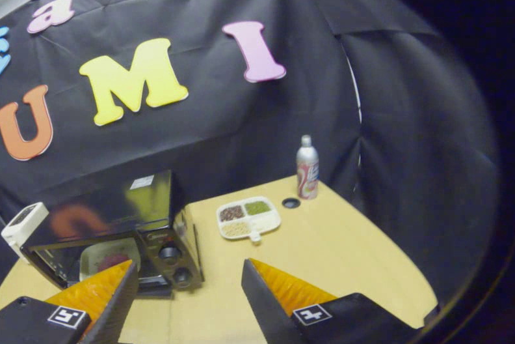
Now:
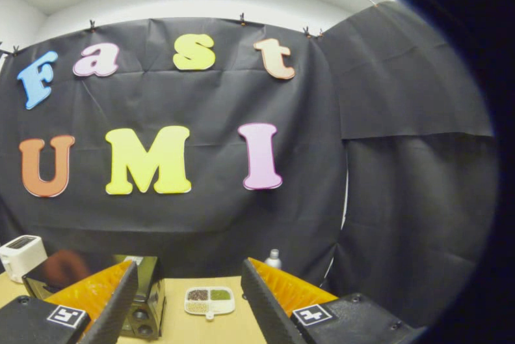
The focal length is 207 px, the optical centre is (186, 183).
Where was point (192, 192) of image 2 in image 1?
[191, 97]
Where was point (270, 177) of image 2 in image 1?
[271, 68]
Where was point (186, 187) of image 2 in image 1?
[183, 93]
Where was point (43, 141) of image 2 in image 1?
[15, 102]
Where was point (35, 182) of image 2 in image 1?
[20, 146]
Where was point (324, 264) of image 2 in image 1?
[354, 160]
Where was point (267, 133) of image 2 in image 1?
[255, 29]
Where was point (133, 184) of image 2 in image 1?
[123, 106]
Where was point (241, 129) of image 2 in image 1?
[225, 28]
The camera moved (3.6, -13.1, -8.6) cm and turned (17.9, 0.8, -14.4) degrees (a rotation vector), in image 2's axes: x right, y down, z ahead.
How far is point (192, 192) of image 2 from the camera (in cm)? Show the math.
In image 1: (191, 97)
Lens distortion: too large to triangulate
Depth by eye ≈ 77.4 cm
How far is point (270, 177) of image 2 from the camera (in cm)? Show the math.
In image 1: (271, 68)
Lens distortion: too large to triangulate
Depth by eye ≈ 74.5 cm
